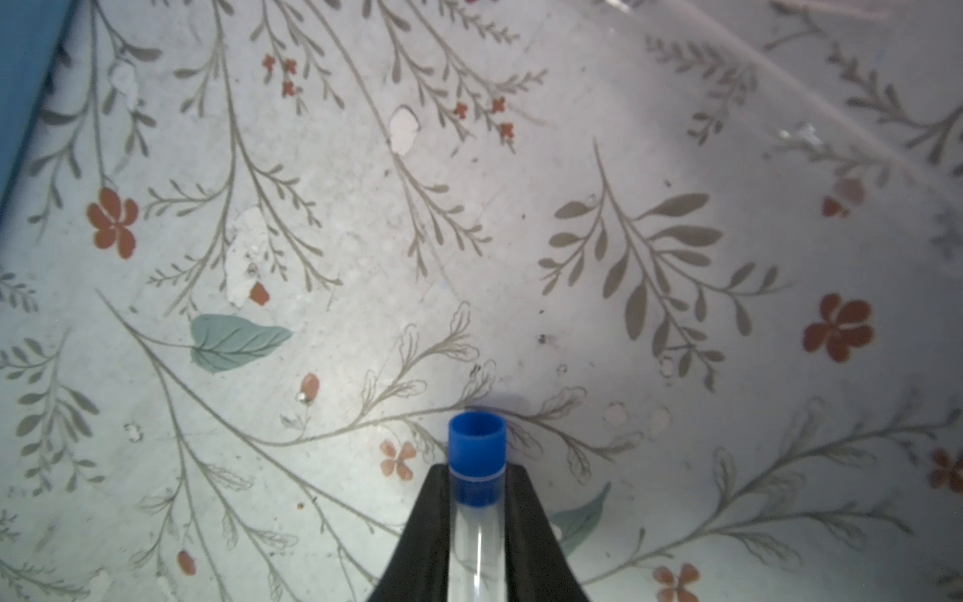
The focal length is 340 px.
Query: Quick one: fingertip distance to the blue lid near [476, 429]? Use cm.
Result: 1.8cm
